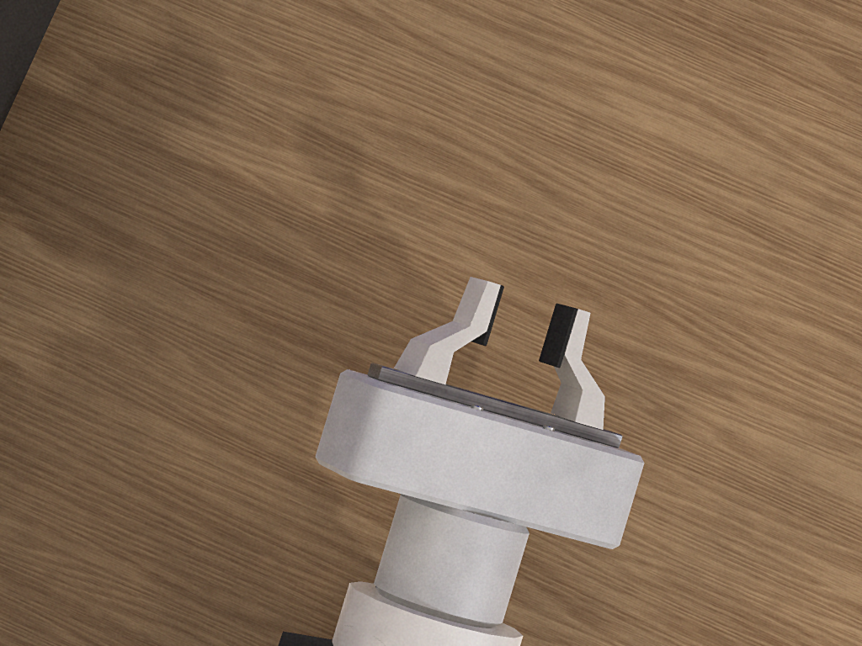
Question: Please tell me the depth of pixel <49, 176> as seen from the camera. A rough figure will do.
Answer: Approx. 1092 mm

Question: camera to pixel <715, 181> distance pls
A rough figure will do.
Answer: Approx. 1092 mm

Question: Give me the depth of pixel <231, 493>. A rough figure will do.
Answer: Approx. 1081 mm

